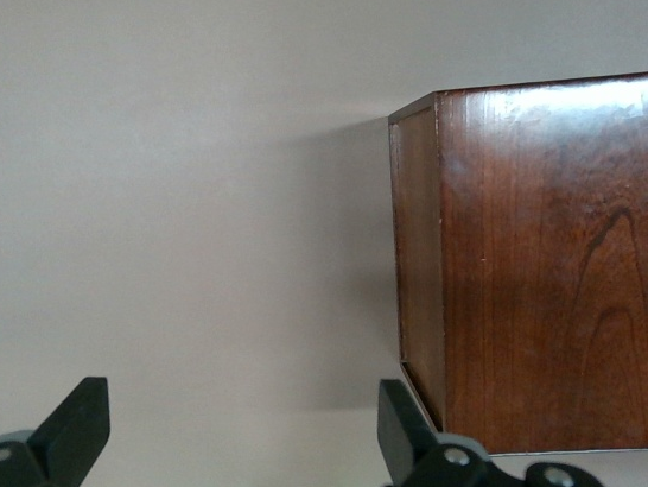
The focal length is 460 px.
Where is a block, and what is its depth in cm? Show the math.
Position in the image: (520, 182)
Edge pixels: (518, 84), (531, 451)
Apparent size = sqrt((531 - 518)^2 + (451 - 84)^2) = 367 px
True size ≈ 34.0 cm
Distance = focal length * true size / apparent size = 460 * 34.0 / 367 = 42.6 cm
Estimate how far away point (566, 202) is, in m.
0.402
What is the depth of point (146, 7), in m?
0.607
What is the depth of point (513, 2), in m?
0.578
